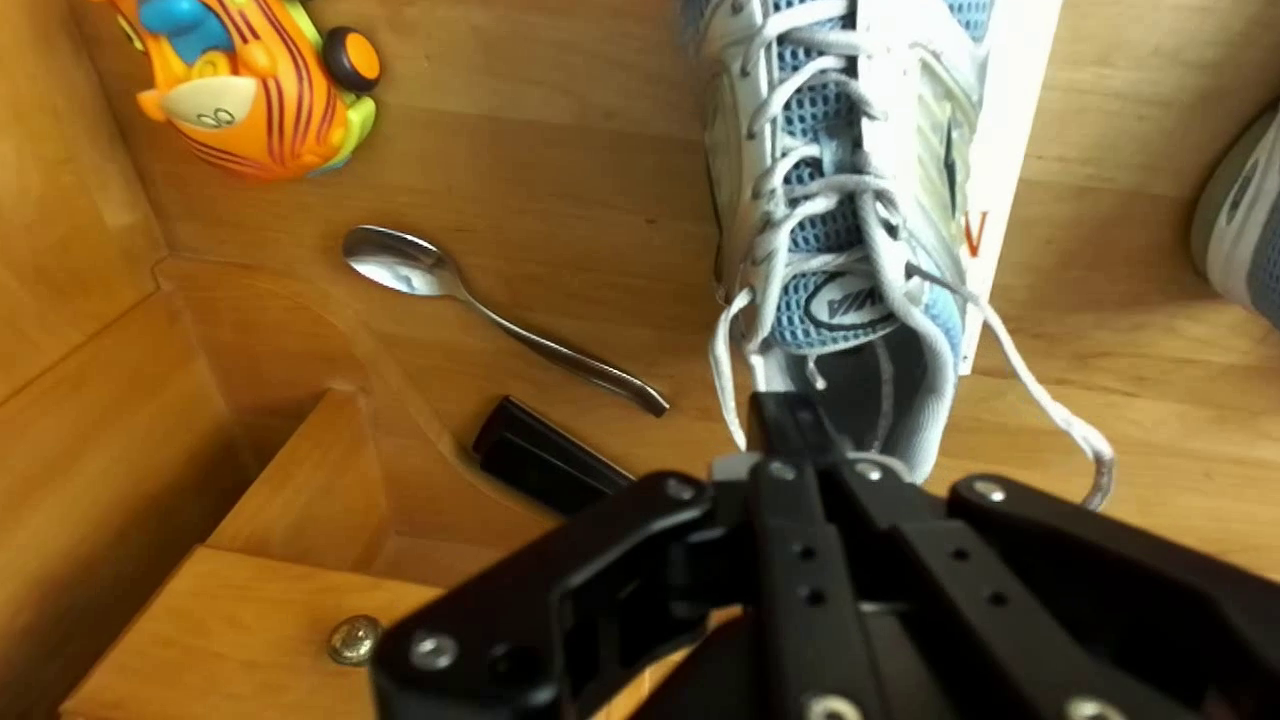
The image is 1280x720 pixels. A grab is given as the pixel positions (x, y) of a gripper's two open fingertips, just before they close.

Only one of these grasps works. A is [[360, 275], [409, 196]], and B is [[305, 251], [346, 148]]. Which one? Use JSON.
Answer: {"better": "A", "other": "misses"}

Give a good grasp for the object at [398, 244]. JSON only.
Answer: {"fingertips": [[402, 298], [443, 225]]}

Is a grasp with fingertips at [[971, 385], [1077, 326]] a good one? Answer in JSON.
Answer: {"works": true}

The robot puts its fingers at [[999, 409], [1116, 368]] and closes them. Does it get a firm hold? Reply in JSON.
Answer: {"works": true}

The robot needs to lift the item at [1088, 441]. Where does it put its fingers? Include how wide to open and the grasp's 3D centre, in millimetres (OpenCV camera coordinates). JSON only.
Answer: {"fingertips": [[1001, 378], [1057, 353]], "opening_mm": 26, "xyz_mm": [178, 2, 340]}

